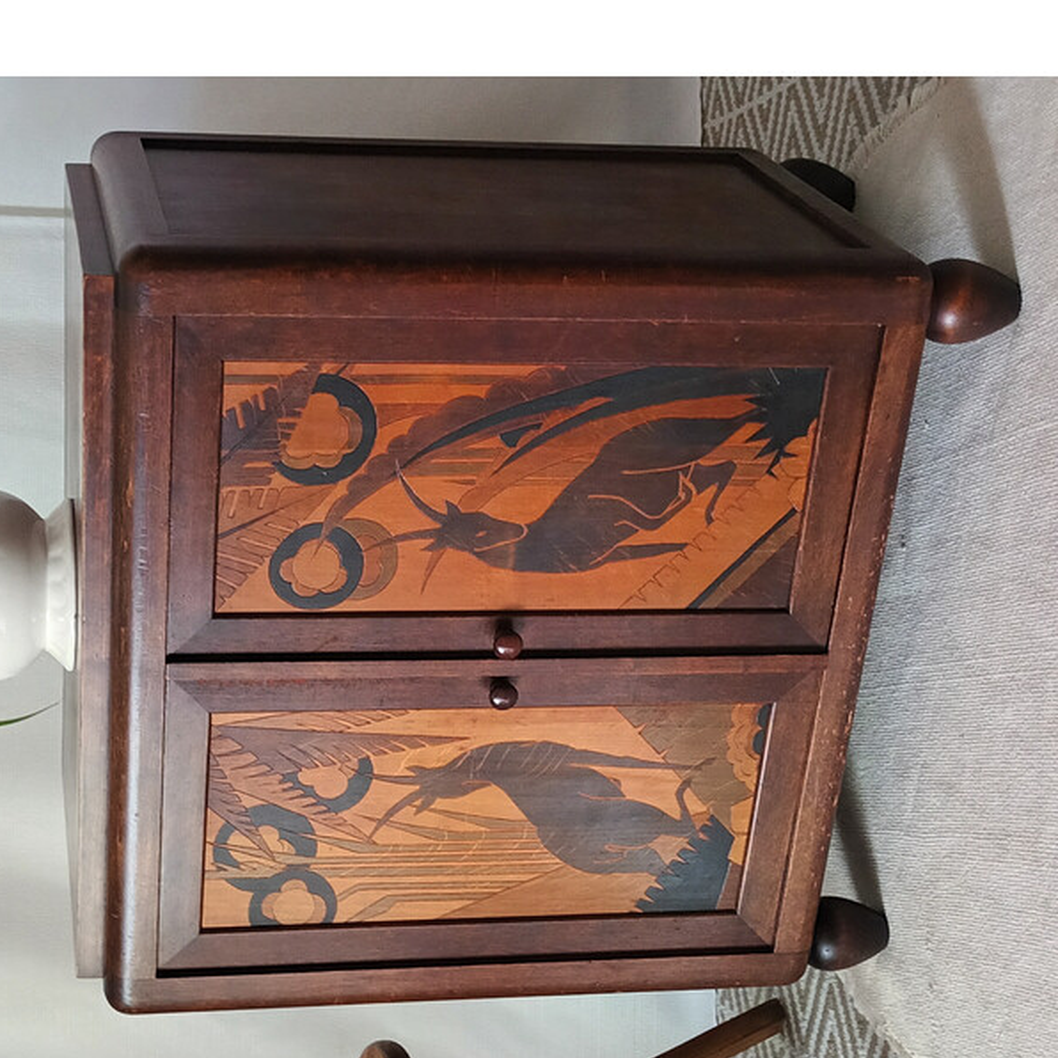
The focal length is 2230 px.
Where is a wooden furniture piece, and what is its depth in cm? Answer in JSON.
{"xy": [471, 567], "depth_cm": 209.1}
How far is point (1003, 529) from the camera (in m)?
2.195
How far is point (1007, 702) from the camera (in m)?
2.208
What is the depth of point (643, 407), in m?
2.055
